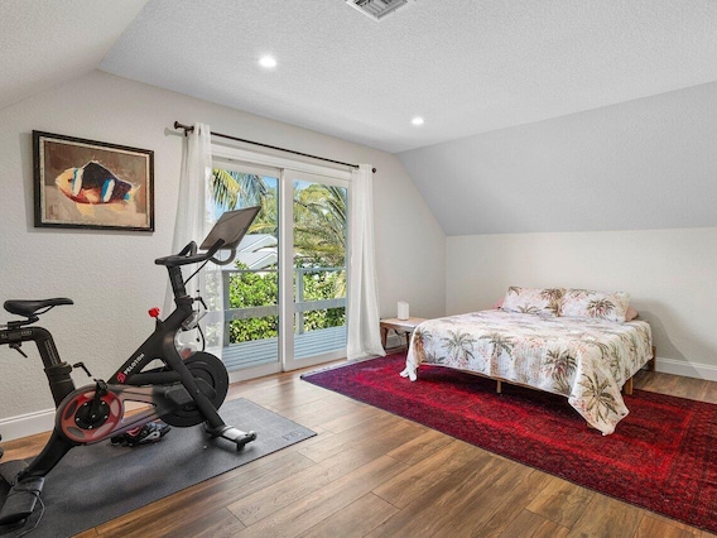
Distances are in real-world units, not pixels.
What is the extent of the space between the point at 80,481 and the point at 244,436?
0.84 meters

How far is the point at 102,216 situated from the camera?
287 cm

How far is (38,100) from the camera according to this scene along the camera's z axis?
2.63 m

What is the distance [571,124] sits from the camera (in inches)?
152

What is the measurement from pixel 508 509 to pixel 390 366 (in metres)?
2.39

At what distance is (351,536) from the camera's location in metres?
1.71

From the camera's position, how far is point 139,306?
3056mm

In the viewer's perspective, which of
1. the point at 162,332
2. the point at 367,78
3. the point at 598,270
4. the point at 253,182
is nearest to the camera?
the point at 162,332

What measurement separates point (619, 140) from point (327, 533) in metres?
3.92

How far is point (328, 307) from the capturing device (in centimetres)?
454

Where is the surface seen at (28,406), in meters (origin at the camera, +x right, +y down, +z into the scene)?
(-2.13, 0.88, 2.61)

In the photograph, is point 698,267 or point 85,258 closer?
point 85,258

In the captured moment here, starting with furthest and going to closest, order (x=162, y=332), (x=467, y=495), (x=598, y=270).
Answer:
1. (x=598, y=270)
2. (x=162, y=332)
3. (x=467, y=495)

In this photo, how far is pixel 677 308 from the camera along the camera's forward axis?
164 inches

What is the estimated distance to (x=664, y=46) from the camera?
2.55 m

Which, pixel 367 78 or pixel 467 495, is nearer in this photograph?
pixel 467 495

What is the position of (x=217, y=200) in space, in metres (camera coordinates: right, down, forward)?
(-1.21, -0.59, 3.52)

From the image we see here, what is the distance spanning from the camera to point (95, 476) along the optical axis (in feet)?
6.98

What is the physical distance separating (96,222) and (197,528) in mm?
2141

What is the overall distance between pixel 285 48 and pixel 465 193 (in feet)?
10.5

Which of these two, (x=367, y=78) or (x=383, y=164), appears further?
(x=383, y=164)

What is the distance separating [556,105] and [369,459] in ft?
10.4

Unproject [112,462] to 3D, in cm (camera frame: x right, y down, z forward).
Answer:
(-137, 108, 227)
